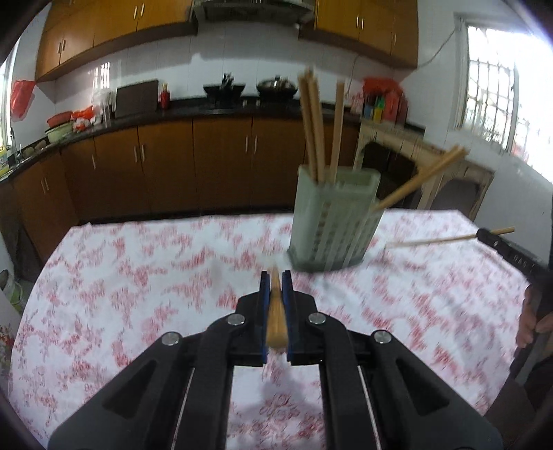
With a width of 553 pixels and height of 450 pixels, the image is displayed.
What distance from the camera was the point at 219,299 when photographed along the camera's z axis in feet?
0.869

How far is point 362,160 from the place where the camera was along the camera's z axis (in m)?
1.457

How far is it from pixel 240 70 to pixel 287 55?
44.1 cm

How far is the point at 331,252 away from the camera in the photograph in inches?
11.90

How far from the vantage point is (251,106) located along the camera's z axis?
1313 mm

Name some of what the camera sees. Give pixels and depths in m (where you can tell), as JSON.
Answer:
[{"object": "wooden chopstick", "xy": [277, 315]}, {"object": "pale green slotted utensil holder", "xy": [334, 218], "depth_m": 0.266}]

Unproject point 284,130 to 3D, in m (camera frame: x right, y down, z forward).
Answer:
(0.062, -0.638, 1.319)

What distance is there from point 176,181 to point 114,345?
1347mm

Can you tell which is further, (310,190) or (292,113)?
(292,113)

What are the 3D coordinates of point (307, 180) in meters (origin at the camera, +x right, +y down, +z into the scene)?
(0.038, -0.054, 0.249)

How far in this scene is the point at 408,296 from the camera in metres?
0.284

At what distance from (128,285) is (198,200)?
4.254 ft

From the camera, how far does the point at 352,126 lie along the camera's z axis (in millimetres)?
1374

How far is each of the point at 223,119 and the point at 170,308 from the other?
124.0cm

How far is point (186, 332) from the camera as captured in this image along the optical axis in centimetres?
21.6

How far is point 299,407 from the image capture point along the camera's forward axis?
0.156 m

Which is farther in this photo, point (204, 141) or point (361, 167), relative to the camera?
point (361, 167)

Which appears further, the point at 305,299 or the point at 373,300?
the point at 373,300
